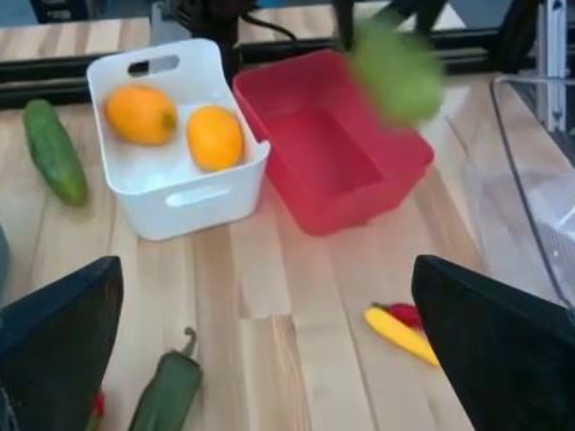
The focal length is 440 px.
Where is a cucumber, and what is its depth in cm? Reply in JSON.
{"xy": [50, 144], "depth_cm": 44.7}
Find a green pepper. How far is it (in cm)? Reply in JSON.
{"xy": [164, 403], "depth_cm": 29.6}
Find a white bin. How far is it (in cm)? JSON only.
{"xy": [179, 199], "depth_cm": 37.1}
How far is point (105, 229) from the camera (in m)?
0.42
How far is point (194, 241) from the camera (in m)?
0.41
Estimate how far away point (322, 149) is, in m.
0.48
